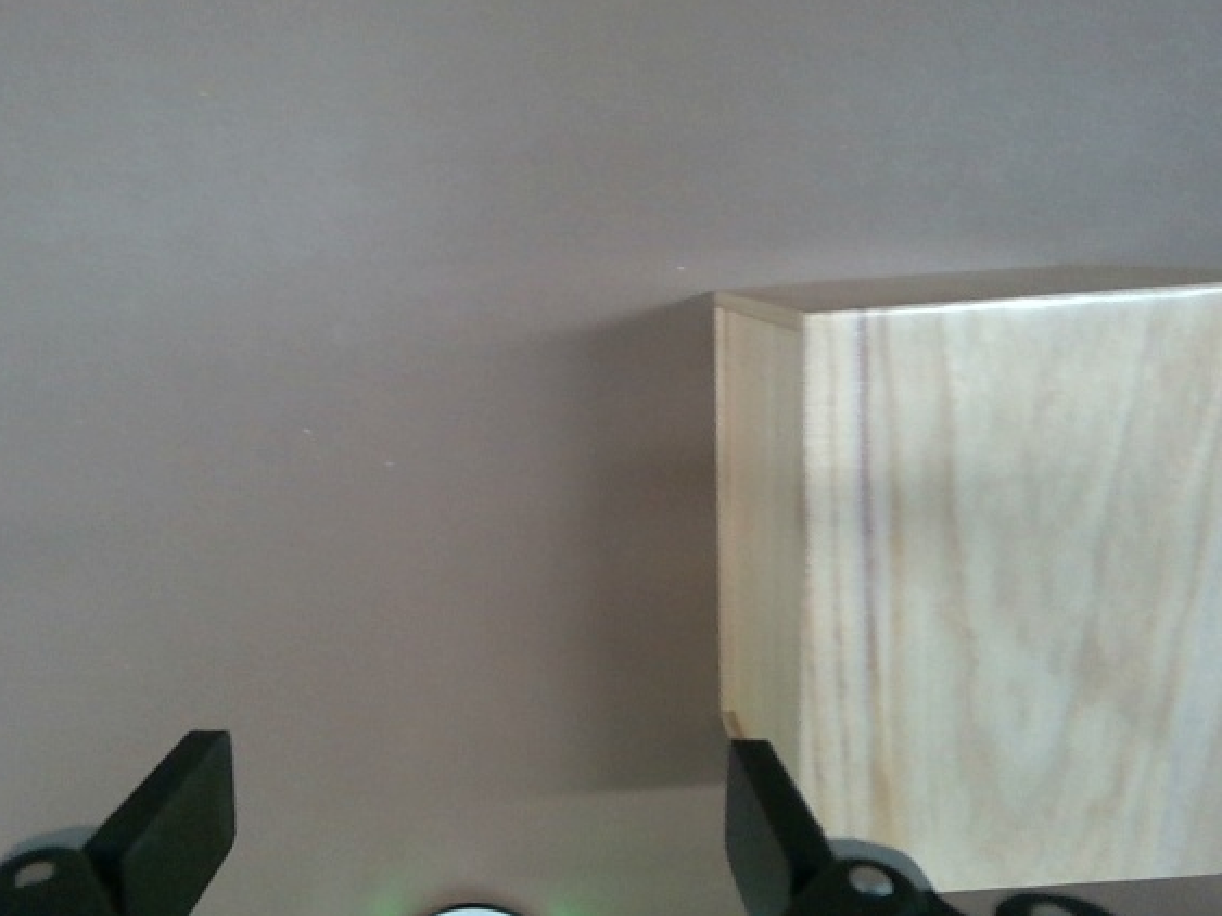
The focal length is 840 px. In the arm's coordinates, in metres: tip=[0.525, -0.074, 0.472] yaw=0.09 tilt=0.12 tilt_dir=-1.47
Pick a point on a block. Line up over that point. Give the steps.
Block: at (969, 472)
Going straight down, the gripper lands at: (519, 418)
Gap right in the picture ~ 0.231 m
Gap up in the picture ~ 0.000 m
Picture right, in the arm's axes = (cos(yaw), sin(yaw)) = (cos(0.09), sin(0.09)) = (0.996, 0.090)
Picture up, in the arm's axes = (-sin(yaw), cos(yaw)) = (-0.090, 0.996)
Move = gap right * picture right + gap up * picture up = 0.231 * (0.996, 0.090) + 0.000 * (-0.090, 0.996) = (0.230, 0.021) m
Target = tip + move = (0.525, -0.074) + (0.230, 0.021) = (0.755, -0.053) m
Length of the move = sqrt(0.230**2 + 0.021**2) = 0.231 m
Lined up before the move (within 0.02 m)? 0.231 >= 0.02, so no
